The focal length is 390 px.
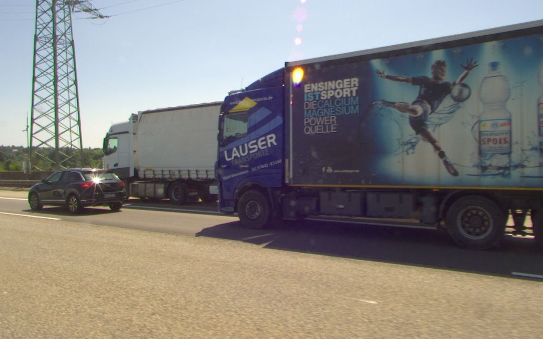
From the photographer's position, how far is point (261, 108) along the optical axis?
9.80 metres

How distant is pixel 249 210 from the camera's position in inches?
390

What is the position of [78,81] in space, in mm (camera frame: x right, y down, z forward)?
(-37824, -16621, 77223)

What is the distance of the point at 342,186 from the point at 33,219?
948 centimetres

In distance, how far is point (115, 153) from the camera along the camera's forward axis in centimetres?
1885

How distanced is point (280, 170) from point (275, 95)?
1807 millimetres

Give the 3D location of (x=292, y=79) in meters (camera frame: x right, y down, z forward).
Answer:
(0.49, -2.06, 9.25)

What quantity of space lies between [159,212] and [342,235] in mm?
7447

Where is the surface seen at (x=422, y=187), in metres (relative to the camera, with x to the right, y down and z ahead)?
(2.97, 0.33, 7.61)

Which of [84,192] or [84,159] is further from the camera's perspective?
[84,159]

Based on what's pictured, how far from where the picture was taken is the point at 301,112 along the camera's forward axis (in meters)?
9.10

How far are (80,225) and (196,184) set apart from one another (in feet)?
19.0

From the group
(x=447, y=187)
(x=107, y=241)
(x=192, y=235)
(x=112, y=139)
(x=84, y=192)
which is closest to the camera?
(x=447, y=187)

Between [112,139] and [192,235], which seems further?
[112,139]

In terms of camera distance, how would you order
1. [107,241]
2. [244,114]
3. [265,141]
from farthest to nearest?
[244,114]
[265,141]
[107,241]

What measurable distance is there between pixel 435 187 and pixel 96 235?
744 centimetres

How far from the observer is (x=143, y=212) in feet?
44.4

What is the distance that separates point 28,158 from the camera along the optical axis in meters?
32.1

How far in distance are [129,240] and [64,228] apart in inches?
115

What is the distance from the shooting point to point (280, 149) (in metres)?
9.43

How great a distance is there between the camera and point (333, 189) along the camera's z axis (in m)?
9.08

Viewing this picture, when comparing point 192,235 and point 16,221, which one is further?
point 16,221

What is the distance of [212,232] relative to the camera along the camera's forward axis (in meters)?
9.28
